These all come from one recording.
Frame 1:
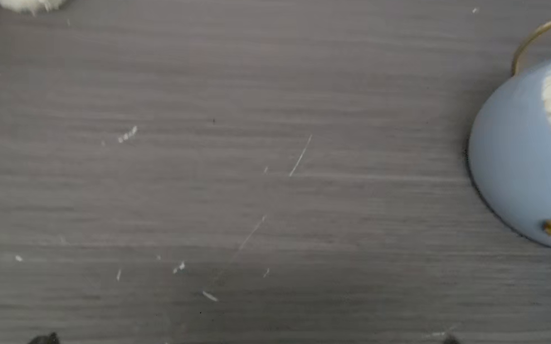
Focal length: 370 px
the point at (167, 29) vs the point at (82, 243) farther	point at (167, 29)
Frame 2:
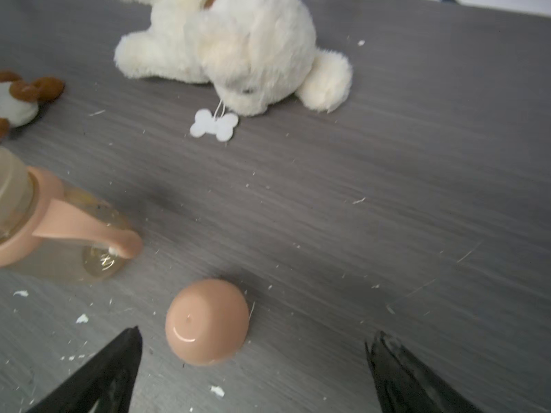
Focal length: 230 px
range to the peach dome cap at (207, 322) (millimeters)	148
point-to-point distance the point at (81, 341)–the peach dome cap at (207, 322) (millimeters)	136
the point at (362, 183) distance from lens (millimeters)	230
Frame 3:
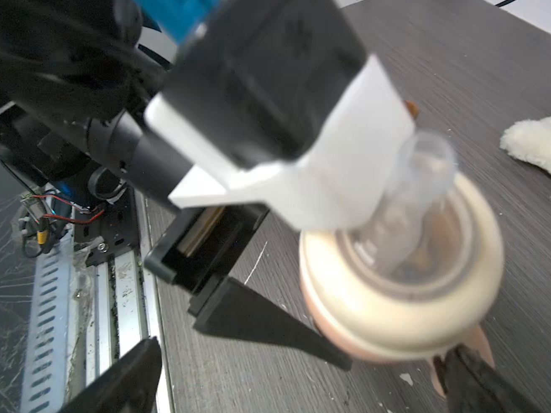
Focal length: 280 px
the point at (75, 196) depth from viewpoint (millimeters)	365
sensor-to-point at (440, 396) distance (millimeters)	222
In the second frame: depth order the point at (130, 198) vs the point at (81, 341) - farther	point at (130, 198)
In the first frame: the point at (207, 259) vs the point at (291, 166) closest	point at (207, 259)
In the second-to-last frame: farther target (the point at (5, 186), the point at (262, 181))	point at (262, 181)
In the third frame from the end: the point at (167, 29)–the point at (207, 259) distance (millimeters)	142
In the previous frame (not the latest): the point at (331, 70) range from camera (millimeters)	246
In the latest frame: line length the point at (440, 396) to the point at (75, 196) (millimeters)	424
